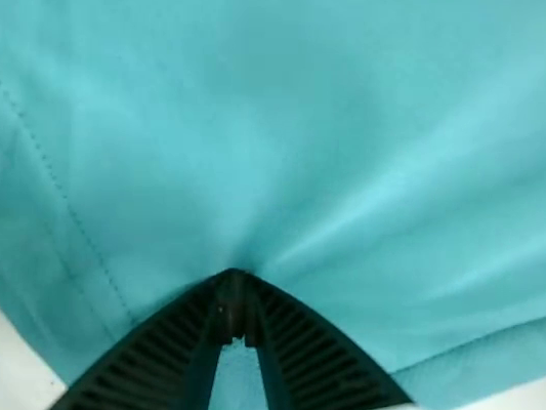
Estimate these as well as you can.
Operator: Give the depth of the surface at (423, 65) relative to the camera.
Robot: About 11.1 cm from the camera.
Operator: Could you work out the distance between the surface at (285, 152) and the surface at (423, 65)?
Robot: Roughly 3.8 cm.
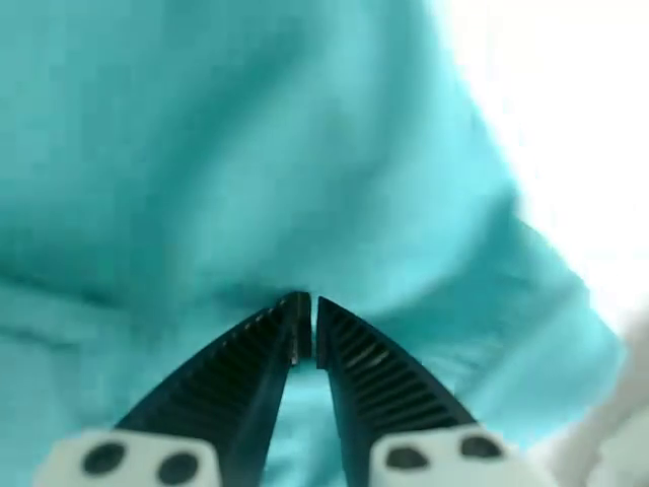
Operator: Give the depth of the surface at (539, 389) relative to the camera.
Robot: About 15.8 cm from the camera.
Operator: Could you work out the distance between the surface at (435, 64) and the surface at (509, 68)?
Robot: Roughly 2.9 cm.
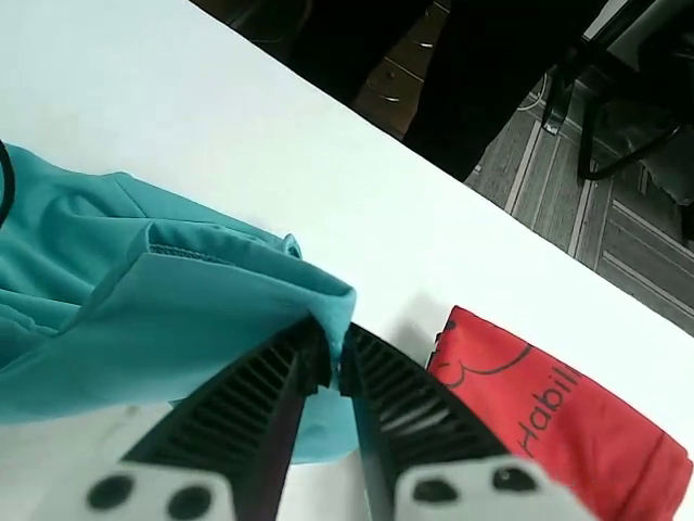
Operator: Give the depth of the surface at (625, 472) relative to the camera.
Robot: About 29.2 cm from the camera.
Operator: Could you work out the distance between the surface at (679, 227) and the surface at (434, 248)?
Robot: Roughly 159.4 cm.
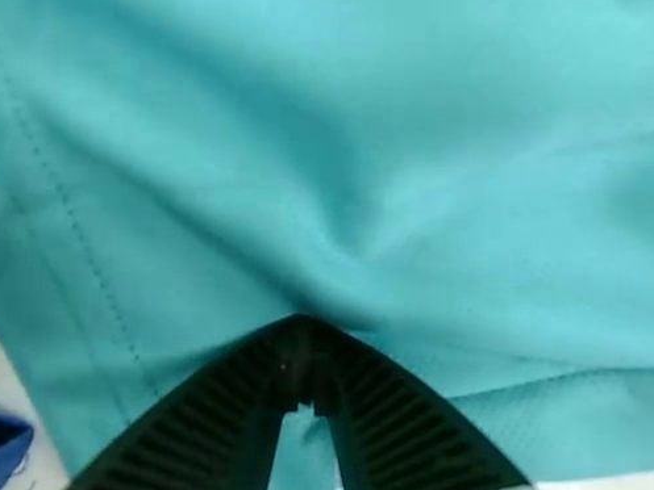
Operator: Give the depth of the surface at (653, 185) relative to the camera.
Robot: About 11.6 cm from the camera.
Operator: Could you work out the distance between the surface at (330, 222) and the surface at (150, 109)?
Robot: Roughly 3.8 cm.
